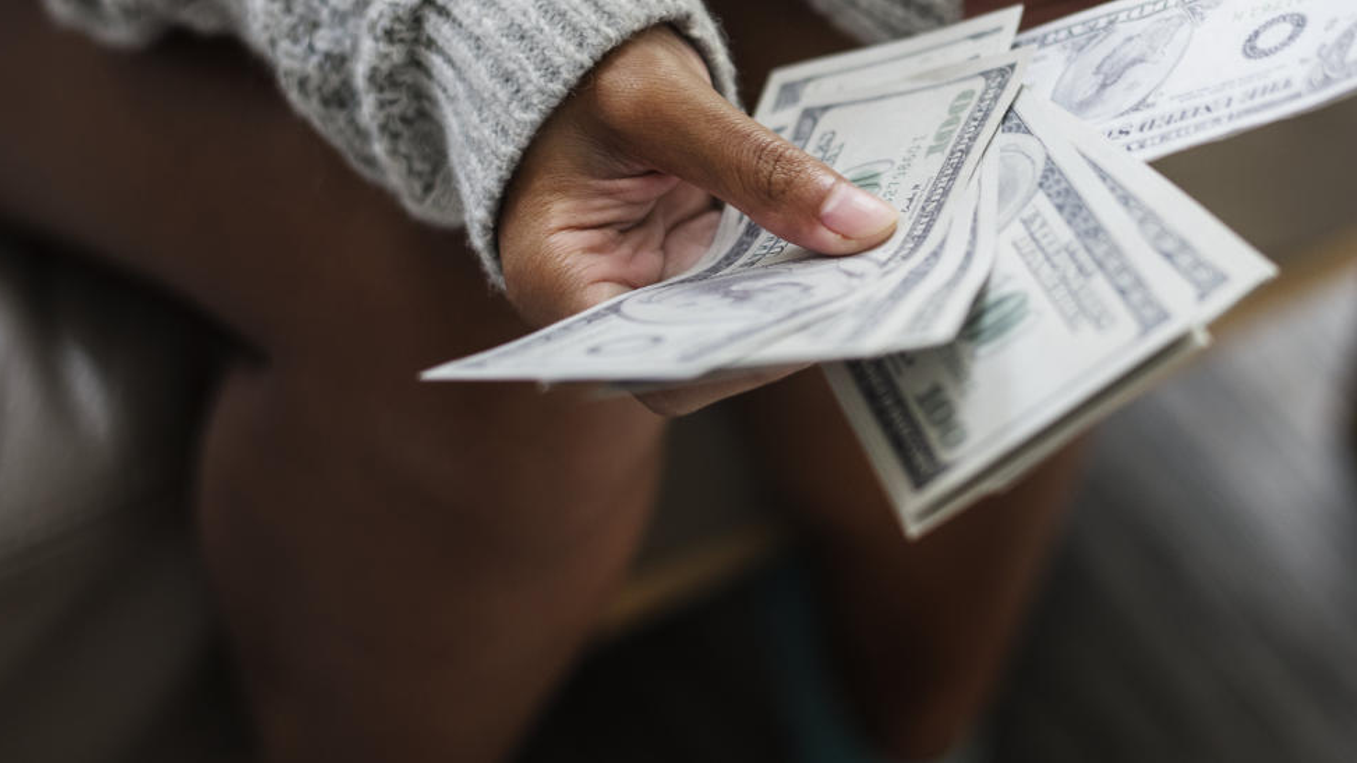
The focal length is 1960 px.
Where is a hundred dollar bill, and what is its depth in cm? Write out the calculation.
Pixel: (777, 271)
Edges: (423, 374), (1027, 57)
Size in pixels = √((1027 − 423)² + (374 − 57)²) = 682 px
True size ≈ 15.3 cm
Distance from the camera = focal length × true size / size in pixels = 1960 × 15.3 / 682 = 44.0 cm
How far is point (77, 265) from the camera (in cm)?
59.9
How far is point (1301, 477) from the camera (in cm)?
87.3
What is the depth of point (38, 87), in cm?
56.8
